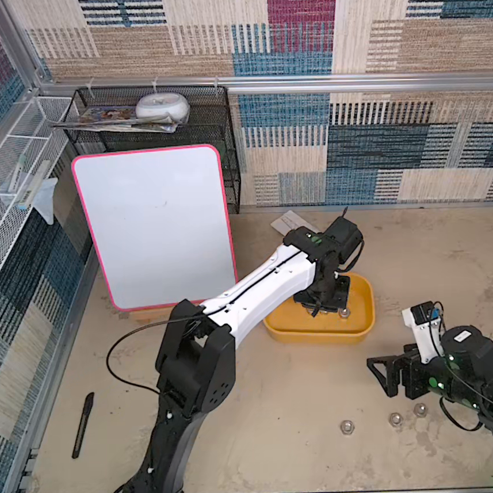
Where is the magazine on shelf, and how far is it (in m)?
(109, 117), 0.934 m
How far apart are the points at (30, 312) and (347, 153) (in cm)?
82.2
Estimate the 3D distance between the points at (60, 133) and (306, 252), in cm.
58.6
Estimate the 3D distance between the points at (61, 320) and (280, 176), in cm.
65.2
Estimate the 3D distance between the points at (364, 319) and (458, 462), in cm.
33.6
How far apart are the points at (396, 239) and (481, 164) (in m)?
0.31
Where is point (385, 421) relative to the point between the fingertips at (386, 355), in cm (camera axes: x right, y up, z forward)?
1.2, -14.6, 6.6
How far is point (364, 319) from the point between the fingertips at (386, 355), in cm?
21.1
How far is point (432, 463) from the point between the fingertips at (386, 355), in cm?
22.9
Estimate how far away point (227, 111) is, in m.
0.98
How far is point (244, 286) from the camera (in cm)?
58.7
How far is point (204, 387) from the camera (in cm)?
53.3
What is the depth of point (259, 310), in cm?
57.3
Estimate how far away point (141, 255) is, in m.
0.92
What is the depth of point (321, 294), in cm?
77.1
